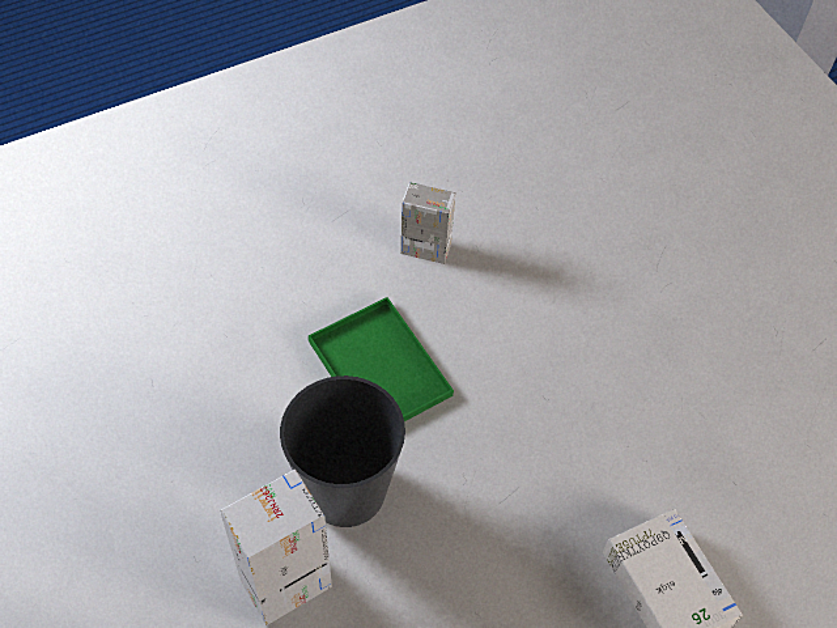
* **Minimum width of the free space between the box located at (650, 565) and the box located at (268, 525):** 8.3 in
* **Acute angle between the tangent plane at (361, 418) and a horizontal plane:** 82°
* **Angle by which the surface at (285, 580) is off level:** 90°
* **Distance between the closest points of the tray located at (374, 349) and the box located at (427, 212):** 2.1 in
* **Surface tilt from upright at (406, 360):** 90°
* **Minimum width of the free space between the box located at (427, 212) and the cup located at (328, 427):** 7.6 in
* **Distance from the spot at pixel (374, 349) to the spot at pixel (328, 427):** 4.5 in
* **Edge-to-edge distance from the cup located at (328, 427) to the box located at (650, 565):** 6.7 in
